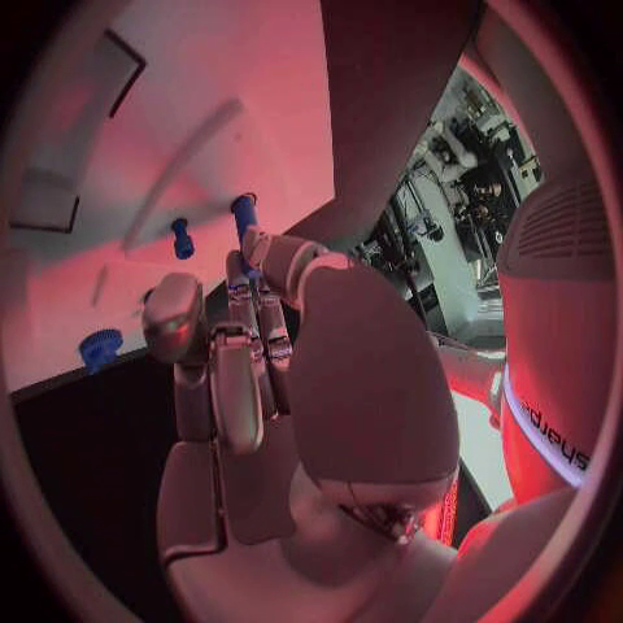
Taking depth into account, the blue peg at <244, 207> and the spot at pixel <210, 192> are three centimetres apart.
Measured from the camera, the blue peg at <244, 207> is eleven centimetres away.
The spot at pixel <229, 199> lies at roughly eleven centimetres from the camera.
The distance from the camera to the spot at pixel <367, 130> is twelve centimetres.
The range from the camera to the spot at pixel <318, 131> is ten centimetres.
